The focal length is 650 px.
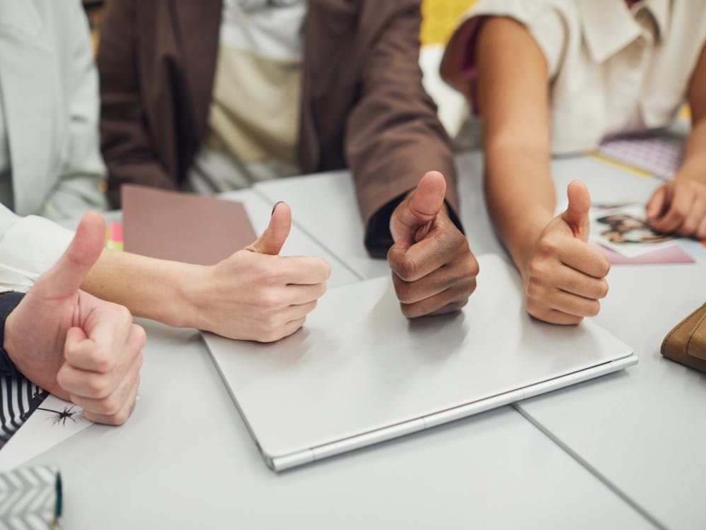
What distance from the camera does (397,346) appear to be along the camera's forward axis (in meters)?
0.62

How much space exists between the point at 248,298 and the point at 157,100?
0.73m

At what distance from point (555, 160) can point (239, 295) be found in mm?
762

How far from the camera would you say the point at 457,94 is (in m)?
1.61

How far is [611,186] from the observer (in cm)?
107

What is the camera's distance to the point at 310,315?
2.19 ft

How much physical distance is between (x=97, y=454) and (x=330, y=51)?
35.7 inches

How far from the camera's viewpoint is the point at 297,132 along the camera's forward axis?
50.3 inches

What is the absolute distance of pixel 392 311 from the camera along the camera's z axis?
0.67 meters

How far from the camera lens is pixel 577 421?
1.83 feet

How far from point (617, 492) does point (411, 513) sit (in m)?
0.16

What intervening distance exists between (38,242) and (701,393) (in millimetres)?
652

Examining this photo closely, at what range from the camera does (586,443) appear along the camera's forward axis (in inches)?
20.9

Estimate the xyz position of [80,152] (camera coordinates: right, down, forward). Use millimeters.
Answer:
(-447, -183, 1052)

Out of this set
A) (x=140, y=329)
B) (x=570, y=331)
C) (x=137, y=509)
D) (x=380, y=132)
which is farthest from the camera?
(x=380, y=132)

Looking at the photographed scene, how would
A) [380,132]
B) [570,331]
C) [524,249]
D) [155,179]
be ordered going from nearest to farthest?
1. [570,331]
2. [524,249]
3. [380,132]
4. [155,179]

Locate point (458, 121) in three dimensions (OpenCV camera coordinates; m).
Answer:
(0.24, -0.33, 1.49)

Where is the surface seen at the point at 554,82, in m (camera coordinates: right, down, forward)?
(0.36, -0.33, 1.17)

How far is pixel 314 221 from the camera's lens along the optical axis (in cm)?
93

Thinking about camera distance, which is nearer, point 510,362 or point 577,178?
point 510,362

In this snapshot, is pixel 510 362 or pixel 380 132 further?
pixel 380 132

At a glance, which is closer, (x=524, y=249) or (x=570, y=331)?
(x=570, y=331)

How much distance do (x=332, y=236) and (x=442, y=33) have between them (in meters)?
2.13
